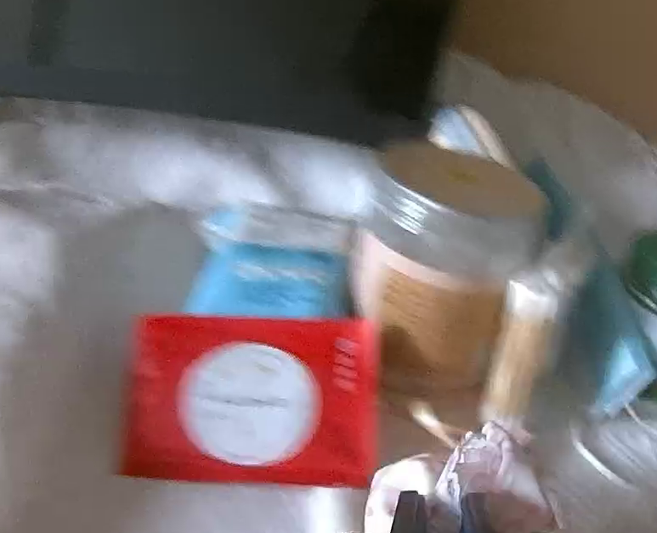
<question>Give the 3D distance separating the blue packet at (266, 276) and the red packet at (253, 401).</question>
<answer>Approximately 0.058 m</answer>
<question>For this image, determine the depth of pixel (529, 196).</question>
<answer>Approximately 0.263 m</answer>
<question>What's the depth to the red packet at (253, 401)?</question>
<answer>Approximately 0.240 m</answer>
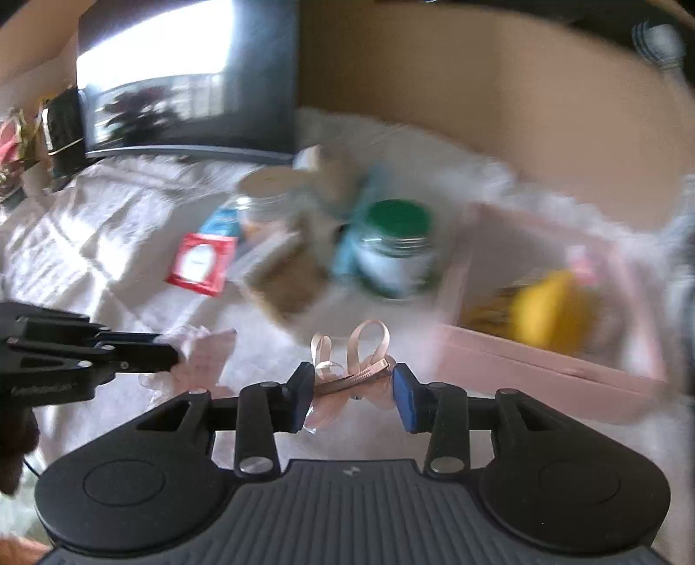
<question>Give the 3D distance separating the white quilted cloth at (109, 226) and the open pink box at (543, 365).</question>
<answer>Approximately 0.554 m</answer>
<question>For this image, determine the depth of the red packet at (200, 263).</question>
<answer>Approximately 0.332 m</answer>
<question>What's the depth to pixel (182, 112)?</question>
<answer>Approximately 0.388 m</answer>
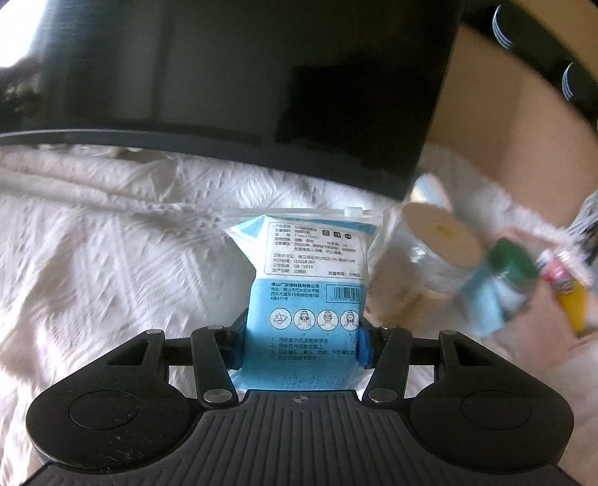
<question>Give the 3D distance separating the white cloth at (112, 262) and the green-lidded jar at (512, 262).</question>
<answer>Approximately 0.352 m</answer>
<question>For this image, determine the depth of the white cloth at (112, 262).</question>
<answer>Approximately 0.167 m</answer>
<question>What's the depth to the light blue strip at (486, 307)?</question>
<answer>Approximately 0.228 m</answer>
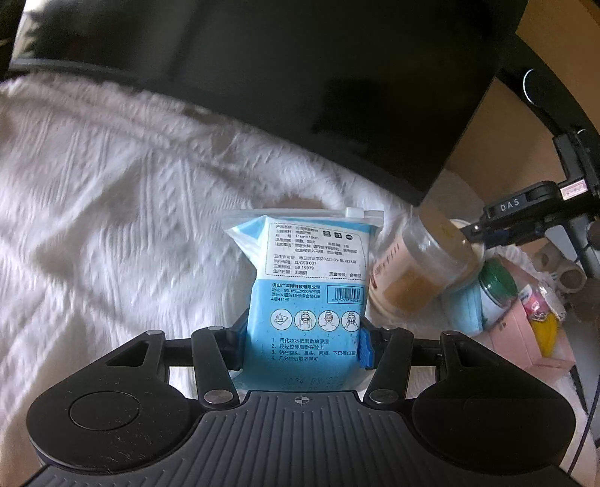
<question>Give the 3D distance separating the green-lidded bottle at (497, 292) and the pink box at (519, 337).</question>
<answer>Approximately 0.087 m</answer>
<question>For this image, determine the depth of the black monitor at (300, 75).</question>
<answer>Approximately 0.240 m</answer>
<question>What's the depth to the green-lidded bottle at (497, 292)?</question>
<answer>Approximately 0.271 m</answer>
